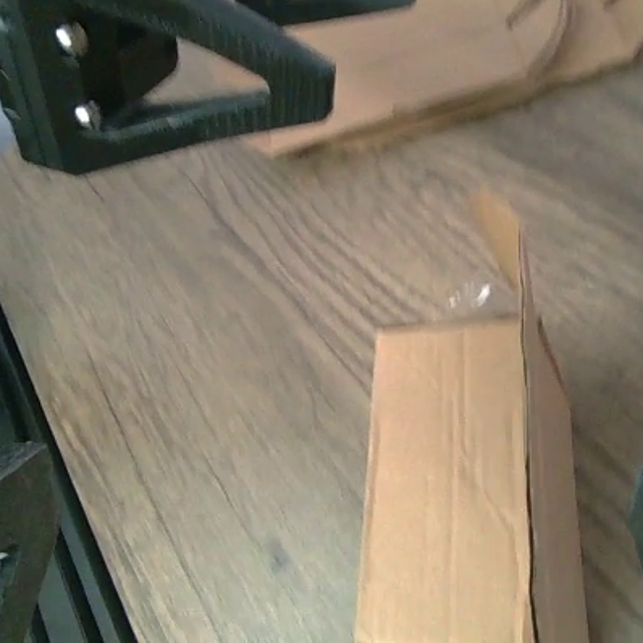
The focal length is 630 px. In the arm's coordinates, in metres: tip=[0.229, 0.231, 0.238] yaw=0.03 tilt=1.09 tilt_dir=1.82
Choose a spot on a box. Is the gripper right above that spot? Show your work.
Box: pixel (458, 480)
Spot straight below the gripper: (499, 585)
Gap right in the picture ≈ -0.009 m
Gap up in the picture ≈ 0.031 m
Picture right, in the arm's axes = (cos(yaw), sin(yaw)) = (cos(0.03), sin(0.03)) = (1.000, 0.030)
Picture up, in the arm's axes = (-sin(yaw), cos(yaw)) = (-0.030, 1.000)
Move = gap right × picture right + gap up × picture up = -0.009 × (1.000, 0.030) + 0.031 × (-0.030, 1.000) = (-0.010, 0.031) m
New position = tip + move = (0.229, 0.231) + (-0.010, 0.031) = (0.219, 0.262) m
Distance to move = √((-0.010)² + 0.031²) = 0.033 m
Lined up (within 0.02 m)? 0.033 ≥ 0.02, so no
